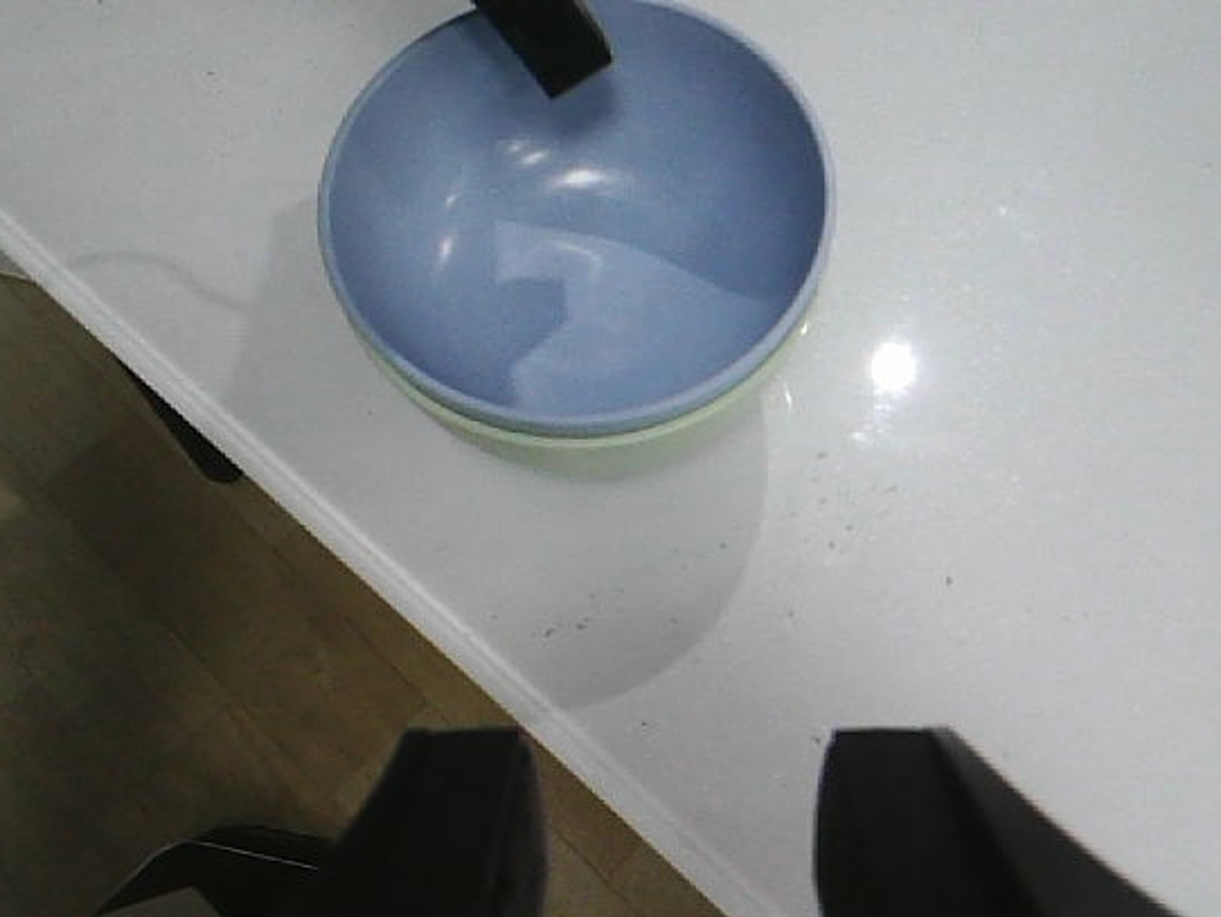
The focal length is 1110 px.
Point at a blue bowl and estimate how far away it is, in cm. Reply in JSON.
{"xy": [577, 264], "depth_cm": 34.9}
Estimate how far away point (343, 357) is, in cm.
35.6
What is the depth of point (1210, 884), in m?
0.283
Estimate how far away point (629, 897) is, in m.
1.040
